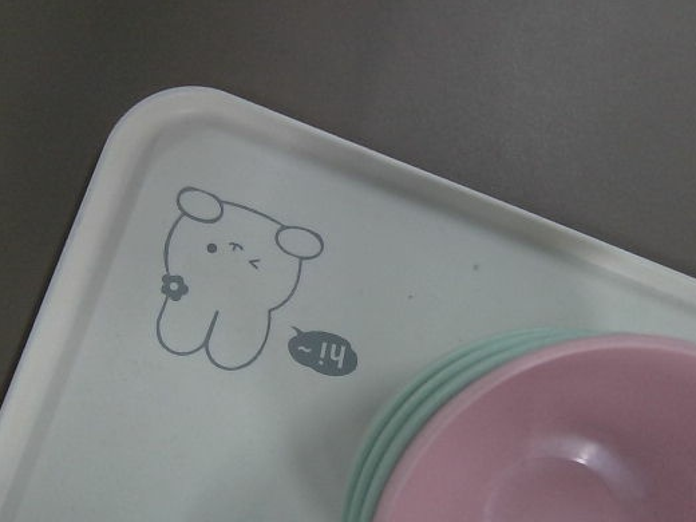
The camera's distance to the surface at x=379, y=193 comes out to 25.0 cm.
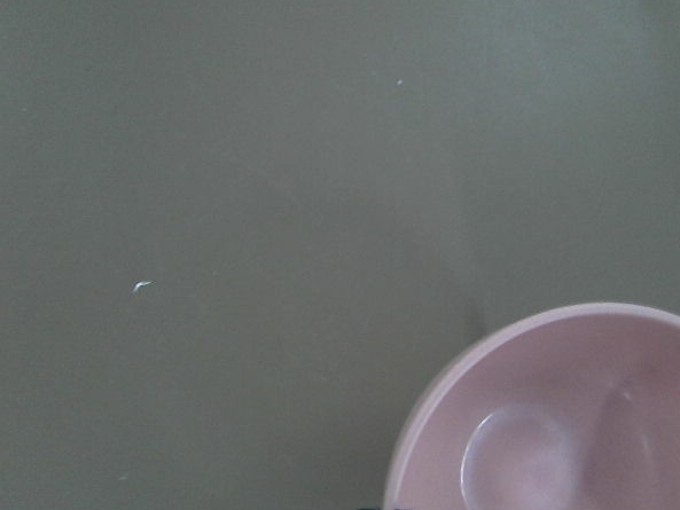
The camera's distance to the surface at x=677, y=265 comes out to 25.7 cm.
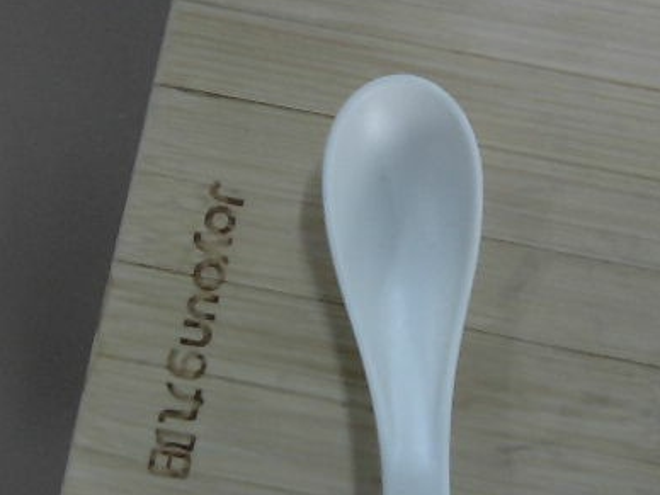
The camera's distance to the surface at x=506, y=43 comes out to 19.7 cm.
